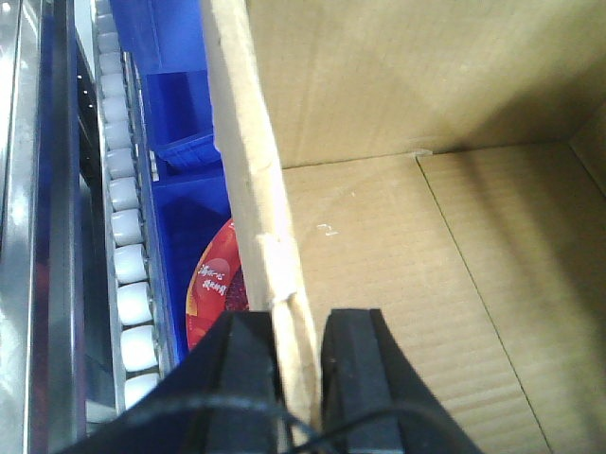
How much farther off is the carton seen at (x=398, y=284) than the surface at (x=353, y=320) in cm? Relative to the camera, the carton seen at (x=398, y=284) is deeper than the surface at (x=353, y=320) by 21.7 centimetres.
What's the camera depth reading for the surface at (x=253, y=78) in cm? From the lens, the surface at (x=253, y=78) is about 12.4 centimetres away.
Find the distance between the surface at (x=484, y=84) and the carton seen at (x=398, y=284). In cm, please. The distance from the surface at (x=484, y=84) to the carton seen at (x=398, y=284) is 14.4 centimetres.
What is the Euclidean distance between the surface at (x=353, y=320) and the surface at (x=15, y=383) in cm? The straight-line distance between the surface at (x=353, y=320) and the surface at (x=15, y=383) is 30.2 centimetres.
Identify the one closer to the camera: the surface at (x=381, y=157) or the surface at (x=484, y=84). Between the surface at (x=381, y=157) and the surface at (x=484, y=84), the one closer to the camera is the surface at (x=484, y=84).
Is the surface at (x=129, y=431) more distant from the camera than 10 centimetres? no
